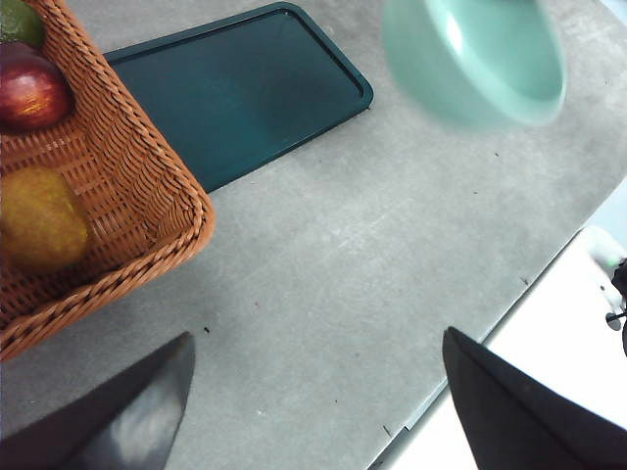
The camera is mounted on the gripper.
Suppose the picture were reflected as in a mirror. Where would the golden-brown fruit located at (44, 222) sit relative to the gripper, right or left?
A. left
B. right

B

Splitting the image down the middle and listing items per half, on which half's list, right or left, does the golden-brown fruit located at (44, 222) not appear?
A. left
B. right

B

